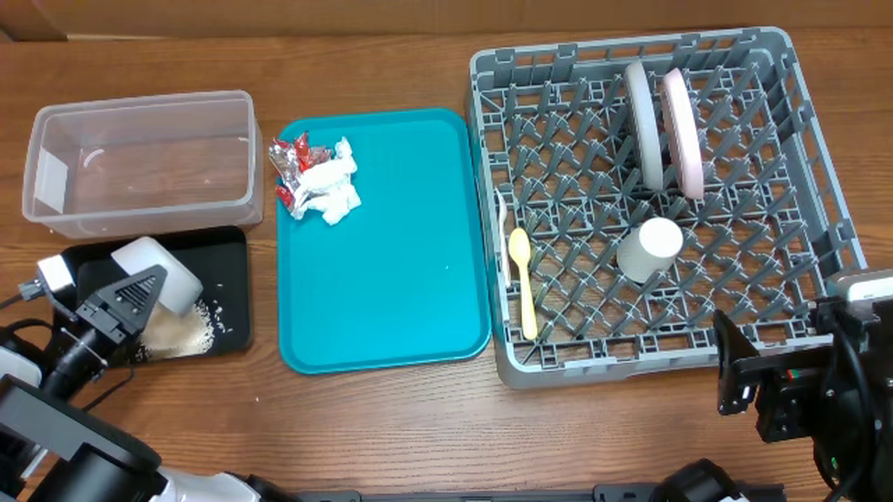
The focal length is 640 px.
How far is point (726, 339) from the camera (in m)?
0.471
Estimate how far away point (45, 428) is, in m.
0.438
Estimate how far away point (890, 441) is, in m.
0.326
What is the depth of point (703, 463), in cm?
71.0
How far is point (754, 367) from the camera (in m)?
0.441
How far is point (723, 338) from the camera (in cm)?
47.7
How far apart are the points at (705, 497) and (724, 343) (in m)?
0.291
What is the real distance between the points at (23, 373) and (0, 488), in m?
0.147
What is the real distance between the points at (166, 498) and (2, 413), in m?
0.139
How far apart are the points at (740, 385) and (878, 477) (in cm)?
11.0
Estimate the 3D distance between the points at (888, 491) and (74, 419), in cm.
50.9
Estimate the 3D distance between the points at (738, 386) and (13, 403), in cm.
50.5
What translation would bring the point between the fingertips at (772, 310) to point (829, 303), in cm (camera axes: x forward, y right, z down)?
-0.3, 4.5, -0.6
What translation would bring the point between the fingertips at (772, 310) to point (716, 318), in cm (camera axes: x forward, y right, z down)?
-1.0, -5.0, 0.6
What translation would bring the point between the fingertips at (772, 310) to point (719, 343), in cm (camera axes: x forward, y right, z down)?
-1.1, -4.8, 2.6
